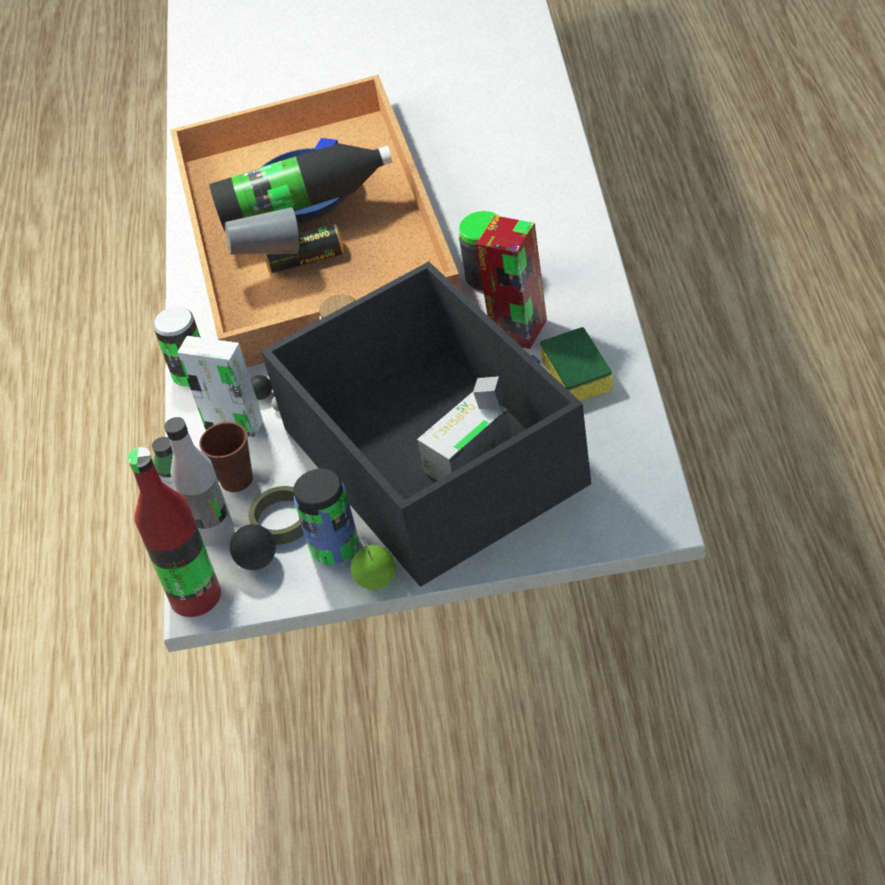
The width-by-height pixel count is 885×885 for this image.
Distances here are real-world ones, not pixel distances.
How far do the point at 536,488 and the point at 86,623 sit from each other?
1278mm

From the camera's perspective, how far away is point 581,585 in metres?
3.152

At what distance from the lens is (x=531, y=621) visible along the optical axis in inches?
122.45

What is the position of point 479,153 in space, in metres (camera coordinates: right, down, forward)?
(0.066, -0.523, 2.979)

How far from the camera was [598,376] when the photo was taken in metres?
2.500

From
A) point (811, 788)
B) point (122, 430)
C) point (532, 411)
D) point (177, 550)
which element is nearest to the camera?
point (177, 550)

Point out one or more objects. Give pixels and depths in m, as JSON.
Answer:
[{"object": "bottle", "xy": [296, 181], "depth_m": 2.788}, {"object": "cube", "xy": [488, 393], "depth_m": 2.405}]

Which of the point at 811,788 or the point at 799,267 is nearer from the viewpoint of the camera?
the point at 811,788

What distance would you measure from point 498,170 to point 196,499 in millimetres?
932

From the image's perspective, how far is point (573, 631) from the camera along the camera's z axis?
121.31 inches

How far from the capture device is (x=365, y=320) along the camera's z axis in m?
2.518

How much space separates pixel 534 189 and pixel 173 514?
1014 millimetres

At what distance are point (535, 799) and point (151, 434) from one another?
1261mm

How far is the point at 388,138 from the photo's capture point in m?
3.043

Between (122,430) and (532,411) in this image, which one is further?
(122,430)

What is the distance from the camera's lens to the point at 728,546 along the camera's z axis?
10.388 ft

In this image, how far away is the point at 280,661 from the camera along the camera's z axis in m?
3.128

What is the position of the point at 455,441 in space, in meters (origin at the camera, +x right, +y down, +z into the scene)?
(0.019, -0.002, 2.399)
